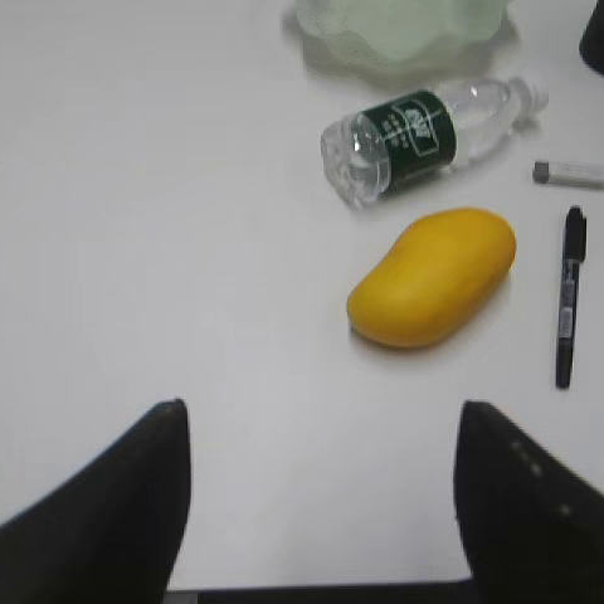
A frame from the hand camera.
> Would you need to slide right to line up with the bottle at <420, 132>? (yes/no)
Yes.
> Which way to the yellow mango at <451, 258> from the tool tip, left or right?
right
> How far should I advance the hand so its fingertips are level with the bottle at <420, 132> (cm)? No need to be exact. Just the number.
32
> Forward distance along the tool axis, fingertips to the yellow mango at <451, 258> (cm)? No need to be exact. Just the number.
24
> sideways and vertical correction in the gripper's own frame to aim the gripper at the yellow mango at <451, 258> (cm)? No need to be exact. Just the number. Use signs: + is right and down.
[8, 4]
